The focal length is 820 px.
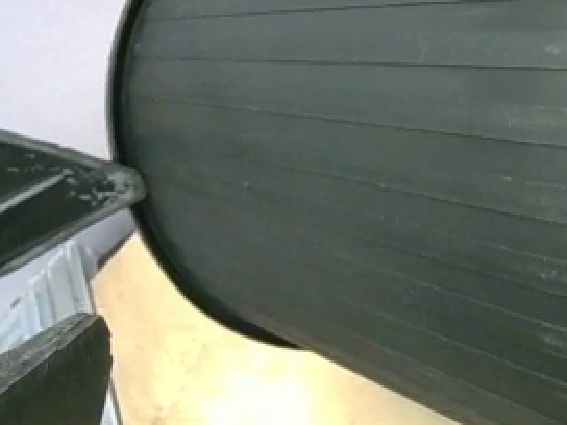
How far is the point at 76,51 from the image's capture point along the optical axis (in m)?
0.634

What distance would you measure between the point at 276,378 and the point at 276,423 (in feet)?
0.101

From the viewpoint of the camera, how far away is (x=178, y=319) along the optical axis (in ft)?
2.086

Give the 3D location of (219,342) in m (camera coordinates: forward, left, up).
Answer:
(0.595, 0.045, -0.094)

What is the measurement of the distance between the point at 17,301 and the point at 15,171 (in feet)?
1.613

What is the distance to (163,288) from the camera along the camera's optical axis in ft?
2.176

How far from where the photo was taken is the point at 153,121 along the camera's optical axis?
1.101ft

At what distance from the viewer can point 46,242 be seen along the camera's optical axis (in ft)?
1.137

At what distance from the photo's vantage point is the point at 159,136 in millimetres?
333

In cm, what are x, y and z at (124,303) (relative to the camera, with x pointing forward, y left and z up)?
(69.7, 13.2, -7.6)

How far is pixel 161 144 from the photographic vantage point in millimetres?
333

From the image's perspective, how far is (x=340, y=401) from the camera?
1.630 feet

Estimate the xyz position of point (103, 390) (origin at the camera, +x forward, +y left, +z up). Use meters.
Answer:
(0.150, 0.032, -0.032)

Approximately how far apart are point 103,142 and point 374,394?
339 millimetres

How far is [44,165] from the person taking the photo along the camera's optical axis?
34.1cm
